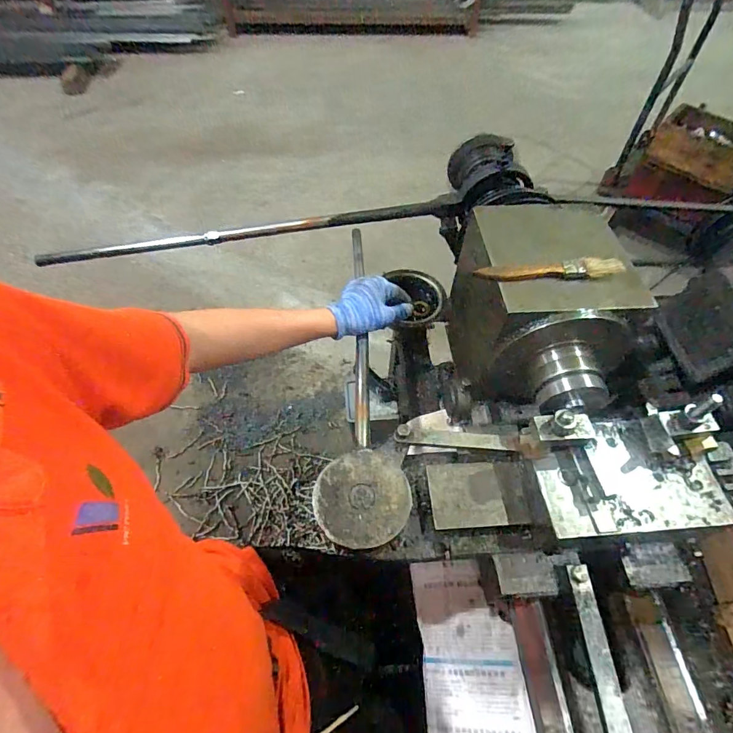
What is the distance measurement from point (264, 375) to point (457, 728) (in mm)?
1266

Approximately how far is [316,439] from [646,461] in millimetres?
1105

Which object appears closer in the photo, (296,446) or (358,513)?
(358,513)

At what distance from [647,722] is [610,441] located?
0.255 m

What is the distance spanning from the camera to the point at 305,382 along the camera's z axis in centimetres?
156.5

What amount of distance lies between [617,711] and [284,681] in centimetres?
31.5

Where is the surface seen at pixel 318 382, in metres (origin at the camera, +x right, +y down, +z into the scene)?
(-0.179, 0.058, 1.569)

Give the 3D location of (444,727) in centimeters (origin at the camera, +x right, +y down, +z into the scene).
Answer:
(8.4, 38.7, 45.4)

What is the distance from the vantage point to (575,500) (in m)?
0.404

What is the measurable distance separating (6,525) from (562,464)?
0.426m

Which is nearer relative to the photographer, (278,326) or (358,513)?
(358,513)

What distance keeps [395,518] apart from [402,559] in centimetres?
4.6

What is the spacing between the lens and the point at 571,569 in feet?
1.335

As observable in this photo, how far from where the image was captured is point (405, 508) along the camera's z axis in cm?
42.3

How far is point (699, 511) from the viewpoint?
0.398 metres

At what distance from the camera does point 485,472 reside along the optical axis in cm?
46.2

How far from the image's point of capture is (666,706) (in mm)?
386

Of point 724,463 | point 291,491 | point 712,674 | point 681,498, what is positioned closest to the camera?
point 681,498

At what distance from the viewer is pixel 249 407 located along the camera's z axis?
1491 mm

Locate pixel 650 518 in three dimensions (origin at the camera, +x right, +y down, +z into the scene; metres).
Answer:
(0.266, 0.142, 0.391)

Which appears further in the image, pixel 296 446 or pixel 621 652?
pixel 296 446

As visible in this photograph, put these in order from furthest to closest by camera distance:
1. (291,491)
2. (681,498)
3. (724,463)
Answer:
(291,491) > (724,463) > (681,498)

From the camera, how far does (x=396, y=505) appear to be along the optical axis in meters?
0.425
